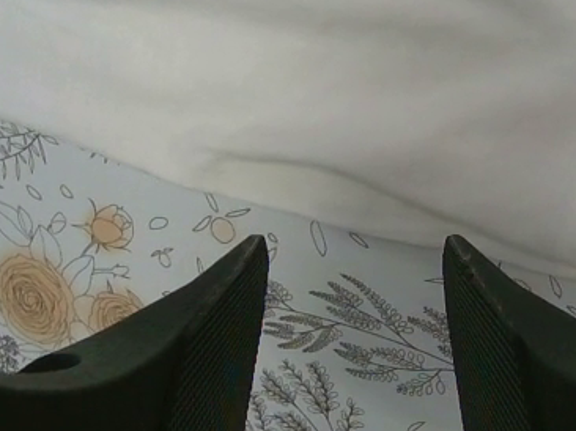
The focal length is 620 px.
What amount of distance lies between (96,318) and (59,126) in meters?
0.076

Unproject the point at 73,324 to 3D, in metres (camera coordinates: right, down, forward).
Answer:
(-0.084, 0.043, 0.260)

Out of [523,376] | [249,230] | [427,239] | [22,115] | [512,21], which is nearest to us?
[523,376]

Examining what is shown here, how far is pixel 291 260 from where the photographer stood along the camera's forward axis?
0.684ft

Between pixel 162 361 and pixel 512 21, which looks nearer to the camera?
pixel 162 361

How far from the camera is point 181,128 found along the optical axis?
8.21 inches

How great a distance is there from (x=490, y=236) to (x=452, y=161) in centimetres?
2.5

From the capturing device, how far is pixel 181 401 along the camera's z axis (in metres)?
0.083

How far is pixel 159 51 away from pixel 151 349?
13.9cm

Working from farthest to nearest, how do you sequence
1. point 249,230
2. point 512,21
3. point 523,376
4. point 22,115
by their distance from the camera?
point 22,115 > point 249,230 > point 512,21 > point 523,376

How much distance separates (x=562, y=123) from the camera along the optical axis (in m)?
0.159

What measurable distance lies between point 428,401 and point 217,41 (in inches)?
5.32

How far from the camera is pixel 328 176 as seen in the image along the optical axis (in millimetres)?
193

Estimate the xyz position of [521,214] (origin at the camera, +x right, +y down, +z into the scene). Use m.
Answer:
(0.067, 0.000, 0.172)

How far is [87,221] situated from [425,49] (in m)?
0.141

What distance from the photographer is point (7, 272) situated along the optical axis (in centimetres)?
26.5

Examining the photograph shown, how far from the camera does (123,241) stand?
0.770 ft

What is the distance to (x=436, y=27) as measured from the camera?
0.539 ft

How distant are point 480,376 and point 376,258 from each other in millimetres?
96

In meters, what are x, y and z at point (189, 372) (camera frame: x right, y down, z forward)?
(-0.013, 0.021, 0.087)

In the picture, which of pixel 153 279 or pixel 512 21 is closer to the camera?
pixel 512 21

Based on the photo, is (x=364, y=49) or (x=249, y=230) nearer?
(x=364, y=49)

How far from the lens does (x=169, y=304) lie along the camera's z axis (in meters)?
0.104
